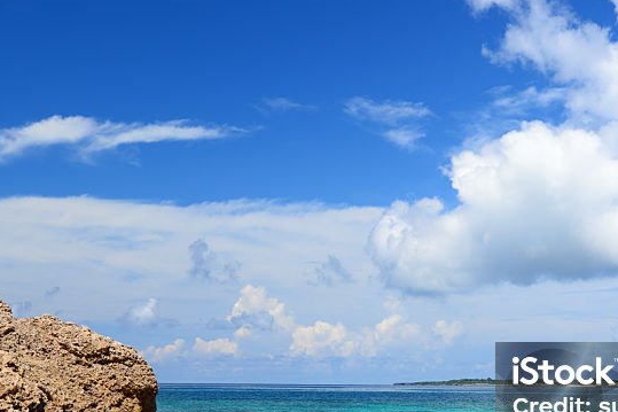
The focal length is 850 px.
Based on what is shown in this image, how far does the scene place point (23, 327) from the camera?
39.4 ft

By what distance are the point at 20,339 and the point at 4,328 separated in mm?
249

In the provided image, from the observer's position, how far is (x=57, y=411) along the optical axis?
10.9m

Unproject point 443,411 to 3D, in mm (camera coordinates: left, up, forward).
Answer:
(-9896, -15169, 61141)

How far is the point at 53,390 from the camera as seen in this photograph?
11.1 m

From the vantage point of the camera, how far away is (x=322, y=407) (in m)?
63.2

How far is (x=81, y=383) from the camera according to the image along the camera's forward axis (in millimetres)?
11536

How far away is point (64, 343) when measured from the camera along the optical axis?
39.3 ft

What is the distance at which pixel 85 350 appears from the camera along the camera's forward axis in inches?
470

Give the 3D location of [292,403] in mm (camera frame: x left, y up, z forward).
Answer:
(1423, -17889, 76085)

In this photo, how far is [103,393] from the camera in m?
11.6

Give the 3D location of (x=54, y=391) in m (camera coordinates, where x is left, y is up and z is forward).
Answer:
(3.28, -2.42, 11.15)

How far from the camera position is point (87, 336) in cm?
1214
